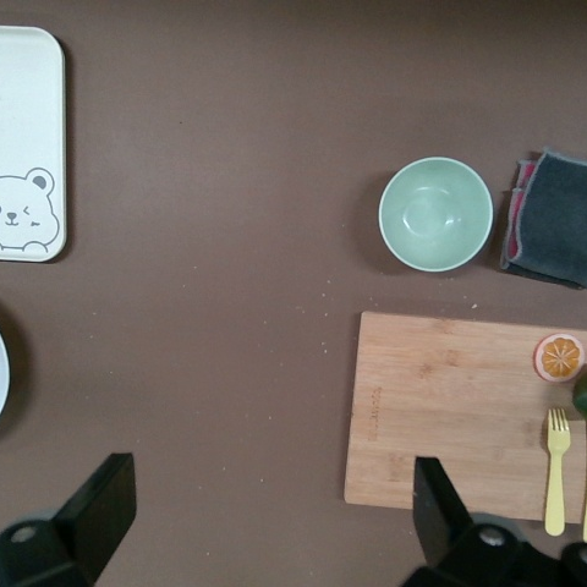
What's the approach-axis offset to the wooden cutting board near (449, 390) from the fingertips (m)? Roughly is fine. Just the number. 0.39
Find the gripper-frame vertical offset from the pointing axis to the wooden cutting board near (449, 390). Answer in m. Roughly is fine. down: 0.10
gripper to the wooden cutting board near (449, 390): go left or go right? right
